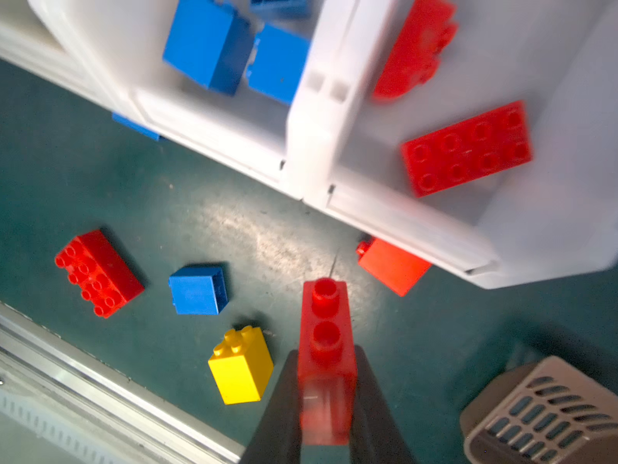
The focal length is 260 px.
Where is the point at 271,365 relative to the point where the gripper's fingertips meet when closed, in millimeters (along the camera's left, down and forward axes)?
(34, 62, 136)

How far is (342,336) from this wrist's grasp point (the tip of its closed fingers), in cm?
2.6

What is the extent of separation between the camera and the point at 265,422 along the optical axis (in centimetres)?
6.7

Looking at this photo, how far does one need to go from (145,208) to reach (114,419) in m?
0.234

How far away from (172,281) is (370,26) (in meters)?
0.211

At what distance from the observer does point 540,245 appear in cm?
11.5

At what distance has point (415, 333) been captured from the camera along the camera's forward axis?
0.669 feet

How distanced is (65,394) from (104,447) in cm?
6.9

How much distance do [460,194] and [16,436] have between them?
0.534 m

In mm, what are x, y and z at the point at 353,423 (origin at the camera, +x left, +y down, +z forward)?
(-12, 45, 69)

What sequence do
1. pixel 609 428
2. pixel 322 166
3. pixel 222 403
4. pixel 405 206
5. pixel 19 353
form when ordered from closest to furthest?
1. pixel 322 166
2. pixel 405 206
3. pixel 609 428
4. pixel 222 403
5. pixel 19 353

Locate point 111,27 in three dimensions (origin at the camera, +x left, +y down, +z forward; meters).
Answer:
(0.093, -0.090, 0.121)

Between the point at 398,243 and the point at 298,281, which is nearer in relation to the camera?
the point at 398,243

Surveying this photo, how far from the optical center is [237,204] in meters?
0.204

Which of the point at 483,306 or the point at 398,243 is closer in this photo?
the point at 398,243

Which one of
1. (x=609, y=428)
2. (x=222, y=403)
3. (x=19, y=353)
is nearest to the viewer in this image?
(x=609, y=428)

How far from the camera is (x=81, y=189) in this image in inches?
9.04

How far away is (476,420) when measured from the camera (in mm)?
195

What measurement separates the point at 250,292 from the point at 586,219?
0.208 m

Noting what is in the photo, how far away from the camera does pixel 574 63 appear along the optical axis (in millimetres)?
132

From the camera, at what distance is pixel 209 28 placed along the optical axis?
13.8 centimetres

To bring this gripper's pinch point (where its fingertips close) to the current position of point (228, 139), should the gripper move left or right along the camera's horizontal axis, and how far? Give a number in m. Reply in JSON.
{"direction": "left", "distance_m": 0.049}

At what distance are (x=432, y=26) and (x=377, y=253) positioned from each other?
0.121 metres

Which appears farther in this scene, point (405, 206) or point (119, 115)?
point (119, 115)

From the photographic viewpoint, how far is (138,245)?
23.4cm

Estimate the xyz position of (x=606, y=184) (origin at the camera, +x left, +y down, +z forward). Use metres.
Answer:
(-0.116, -0.017, 0.096)

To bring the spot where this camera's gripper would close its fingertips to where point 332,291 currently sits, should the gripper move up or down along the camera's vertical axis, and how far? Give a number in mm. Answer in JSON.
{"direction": "up", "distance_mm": 26}
